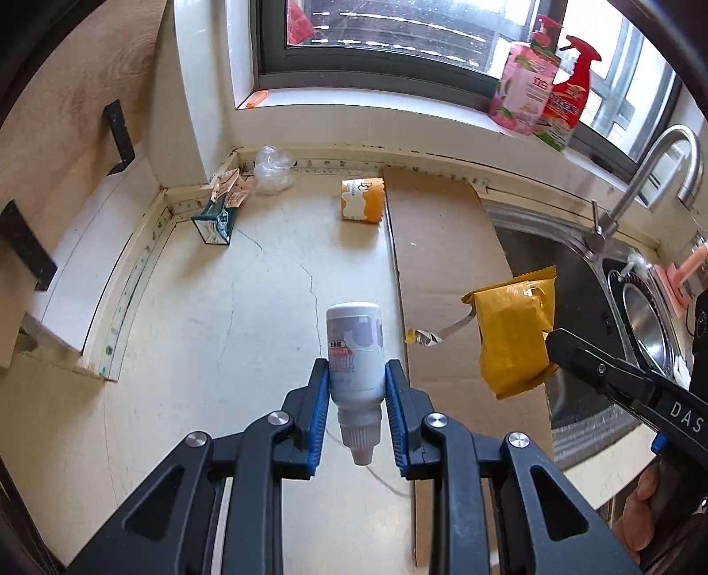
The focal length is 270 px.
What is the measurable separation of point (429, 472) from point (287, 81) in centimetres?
54.6

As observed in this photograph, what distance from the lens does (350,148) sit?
0.383 metres

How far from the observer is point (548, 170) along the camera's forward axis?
0.388 m

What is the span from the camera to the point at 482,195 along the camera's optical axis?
1.359 ft

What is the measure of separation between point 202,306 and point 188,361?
6.4cm

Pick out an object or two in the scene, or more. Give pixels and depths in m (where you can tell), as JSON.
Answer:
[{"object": "clear plastic wrapper", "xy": [273, 171]}, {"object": "small green carton", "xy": [216, 218], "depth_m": 0.268}, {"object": "cream countertop", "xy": [199, 354], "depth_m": 0.236}, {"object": "small white bottle", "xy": [355, 350], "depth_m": 0.107}, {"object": "cardboard sheet", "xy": [446, 248], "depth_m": 0.321}, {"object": "orange-and-white paper cup", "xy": [361, 199], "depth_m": 0.309}]

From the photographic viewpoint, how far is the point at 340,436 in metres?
0.210

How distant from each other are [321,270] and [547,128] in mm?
523

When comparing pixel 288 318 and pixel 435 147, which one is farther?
pixel 435 147

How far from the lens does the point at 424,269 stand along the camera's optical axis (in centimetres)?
29.9

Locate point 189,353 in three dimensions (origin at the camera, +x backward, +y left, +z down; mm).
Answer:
(-235, 164, 54)

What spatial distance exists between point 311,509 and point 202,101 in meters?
0.458

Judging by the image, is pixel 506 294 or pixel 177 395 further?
pixel 177 395

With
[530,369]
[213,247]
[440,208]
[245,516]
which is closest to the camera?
[245,516]

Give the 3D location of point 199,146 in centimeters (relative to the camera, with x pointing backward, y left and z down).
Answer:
(-26.9, 19.6, -19.7)

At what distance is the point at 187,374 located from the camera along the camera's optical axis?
224mm

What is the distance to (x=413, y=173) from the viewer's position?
1.325ft

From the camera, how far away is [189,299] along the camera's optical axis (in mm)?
267
